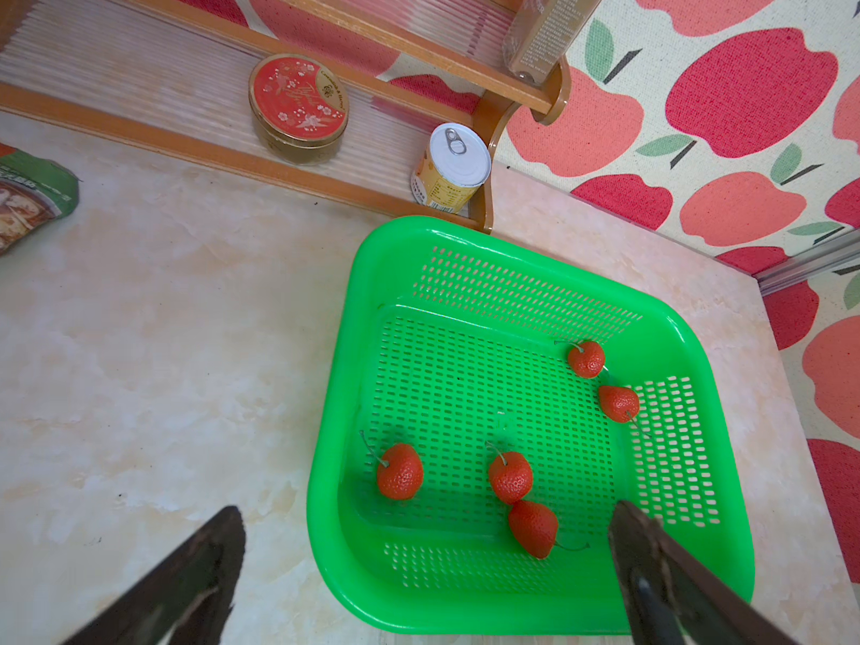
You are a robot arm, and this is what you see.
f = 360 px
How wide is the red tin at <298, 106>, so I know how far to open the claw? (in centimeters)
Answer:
about 9.8 centimeters
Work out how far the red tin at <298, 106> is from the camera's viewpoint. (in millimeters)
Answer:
about 364 millimeters
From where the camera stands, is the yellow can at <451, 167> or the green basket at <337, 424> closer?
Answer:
the green basket
